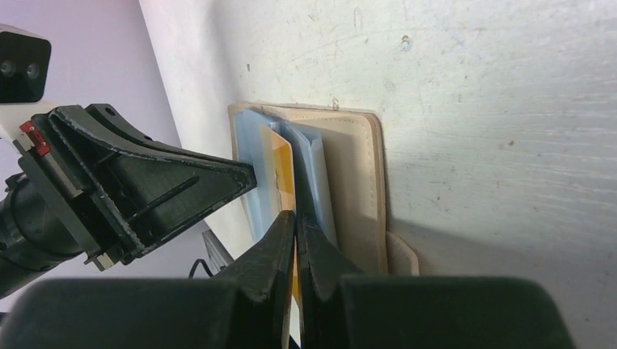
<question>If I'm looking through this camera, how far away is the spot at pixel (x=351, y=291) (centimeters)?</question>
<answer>The depth is 3 centimeters.</answer>
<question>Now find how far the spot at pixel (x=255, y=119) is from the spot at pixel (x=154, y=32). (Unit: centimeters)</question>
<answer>Straight line: 50 centimeters.</answer>
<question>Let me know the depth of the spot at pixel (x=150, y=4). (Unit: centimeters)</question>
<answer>Somewhere near 54 centimeters.</answer>
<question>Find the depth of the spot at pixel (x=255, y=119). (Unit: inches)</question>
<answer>Looks like 7 inches.</answer>
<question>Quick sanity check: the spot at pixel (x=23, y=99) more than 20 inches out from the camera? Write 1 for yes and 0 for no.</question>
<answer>0</answer>
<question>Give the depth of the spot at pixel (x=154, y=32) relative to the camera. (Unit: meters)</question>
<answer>Its depth is about 0.58 meters.</answer>
